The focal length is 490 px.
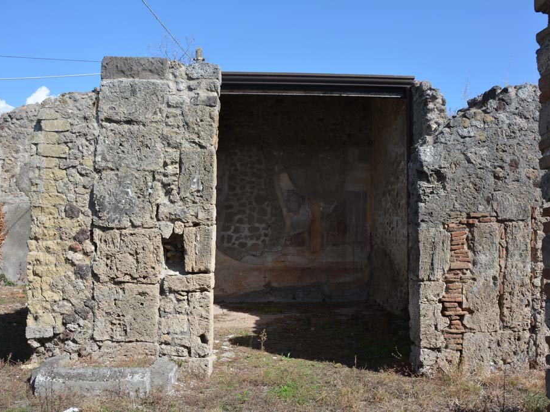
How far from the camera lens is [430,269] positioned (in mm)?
5208

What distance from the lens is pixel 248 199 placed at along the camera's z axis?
34.5 feet

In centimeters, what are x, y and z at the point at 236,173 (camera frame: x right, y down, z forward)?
(-82, -70, 1051)

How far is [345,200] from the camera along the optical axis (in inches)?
418

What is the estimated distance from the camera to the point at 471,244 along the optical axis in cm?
524

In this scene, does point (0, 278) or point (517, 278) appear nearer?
point (517, 278)

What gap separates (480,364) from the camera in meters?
5.20

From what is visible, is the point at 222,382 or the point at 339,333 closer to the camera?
the point at 222,382

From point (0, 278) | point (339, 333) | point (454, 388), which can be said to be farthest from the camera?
point (0, 278)

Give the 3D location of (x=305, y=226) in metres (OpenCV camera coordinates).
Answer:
(0.66, 0.44, 10.53)

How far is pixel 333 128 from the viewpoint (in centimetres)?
1057

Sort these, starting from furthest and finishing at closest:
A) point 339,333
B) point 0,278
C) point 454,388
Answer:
point 0,278
point 339,333
point 454,388

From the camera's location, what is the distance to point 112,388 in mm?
4474

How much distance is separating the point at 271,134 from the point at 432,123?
173 inches

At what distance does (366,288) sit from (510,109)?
19.0 ft

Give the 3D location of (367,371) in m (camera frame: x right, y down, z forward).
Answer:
(1.04, 1.85, 5.45)

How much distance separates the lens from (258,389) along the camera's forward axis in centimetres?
486

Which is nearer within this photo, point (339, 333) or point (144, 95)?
point (144, 95)

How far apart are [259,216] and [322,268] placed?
1728mm

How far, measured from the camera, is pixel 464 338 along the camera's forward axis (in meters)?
5.21

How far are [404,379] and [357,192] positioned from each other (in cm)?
589

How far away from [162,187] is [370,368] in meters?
3.11

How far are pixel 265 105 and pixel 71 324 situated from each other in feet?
21.5
